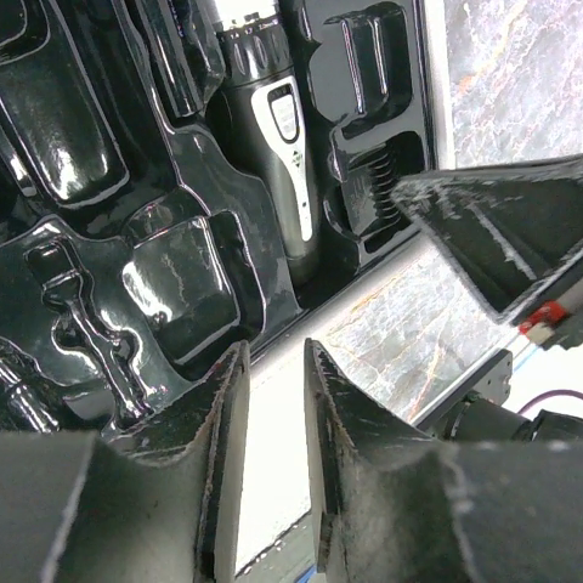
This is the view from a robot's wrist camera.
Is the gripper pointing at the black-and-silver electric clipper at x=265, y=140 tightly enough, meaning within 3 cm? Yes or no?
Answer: Yes
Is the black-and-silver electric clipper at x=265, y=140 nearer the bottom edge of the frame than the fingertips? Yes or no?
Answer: No
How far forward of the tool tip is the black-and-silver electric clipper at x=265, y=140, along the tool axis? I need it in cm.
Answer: 9.4 cm
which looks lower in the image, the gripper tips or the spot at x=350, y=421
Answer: The spot at x=350, y=421
